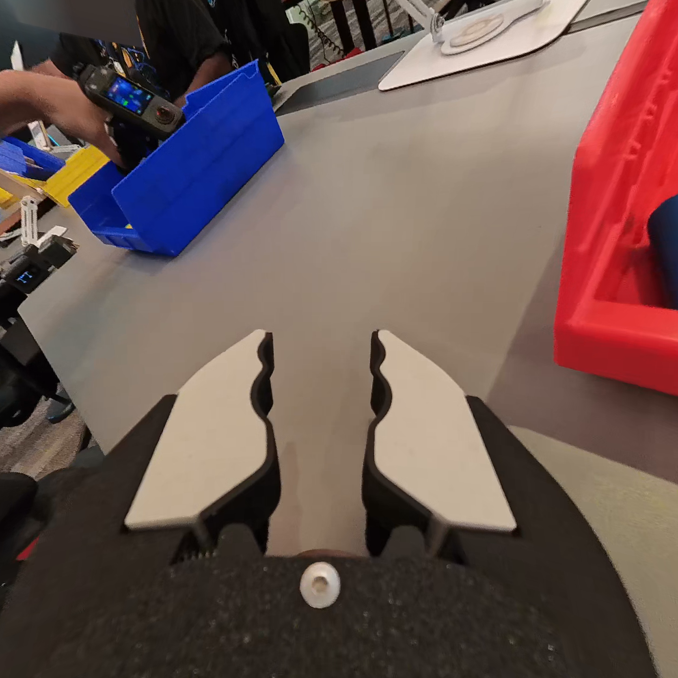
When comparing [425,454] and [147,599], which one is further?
[425,454]

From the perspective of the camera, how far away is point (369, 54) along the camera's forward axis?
63.3 cm

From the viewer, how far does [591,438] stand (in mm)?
139

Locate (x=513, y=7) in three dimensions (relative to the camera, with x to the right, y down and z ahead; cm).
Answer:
(21.7, -41.4, 45.0)

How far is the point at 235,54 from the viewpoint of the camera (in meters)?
1.276

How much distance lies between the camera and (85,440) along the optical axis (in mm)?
1255

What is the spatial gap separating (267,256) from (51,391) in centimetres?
114.7

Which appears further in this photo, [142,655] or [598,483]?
[598,483]

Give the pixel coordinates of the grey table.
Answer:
(356, 222)

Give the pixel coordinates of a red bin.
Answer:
(630,222)

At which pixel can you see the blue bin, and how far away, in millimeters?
(196,171), 436 millimeters

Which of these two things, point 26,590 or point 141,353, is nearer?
point 26,590

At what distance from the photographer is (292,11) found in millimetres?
3496

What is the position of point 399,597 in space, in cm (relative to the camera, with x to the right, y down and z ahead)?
(0.9, 3.8, 4.6)

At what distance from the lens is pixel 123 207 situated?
37.8cm

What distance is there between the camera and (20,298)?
1.331m

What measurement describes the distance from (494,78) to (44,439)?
2.254 meters

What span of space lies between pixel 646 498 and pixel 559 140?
10.14 inches

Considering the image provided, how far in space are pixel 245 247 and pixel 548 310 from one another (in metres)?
0.306

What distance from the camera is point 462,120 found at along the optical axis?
1.137ft
